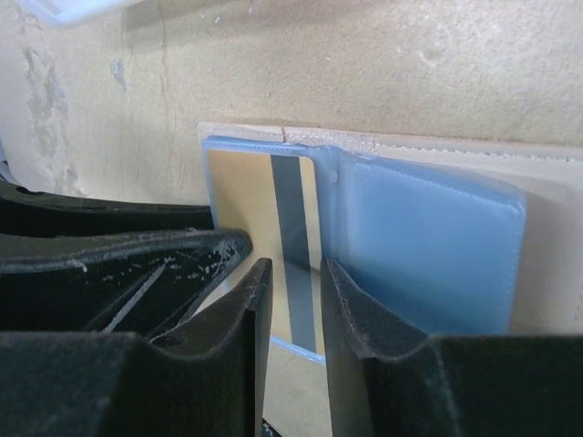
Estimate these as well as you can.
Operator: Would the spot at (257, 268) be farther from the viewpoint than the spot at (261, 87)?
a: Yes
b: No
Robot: b
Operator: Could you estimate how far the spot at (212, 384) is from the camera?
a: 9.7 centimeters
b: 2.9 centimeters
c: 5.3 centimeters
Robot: c
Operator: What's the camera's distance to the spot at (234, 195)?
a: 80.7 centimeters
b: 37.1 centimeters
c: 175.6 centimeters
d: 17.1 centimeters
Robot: d
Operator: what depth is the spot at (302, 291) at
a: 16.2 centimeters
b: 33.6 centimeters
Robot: a
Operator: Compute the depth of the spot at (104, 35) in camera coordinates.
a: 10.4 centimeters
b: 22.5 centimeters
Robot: b
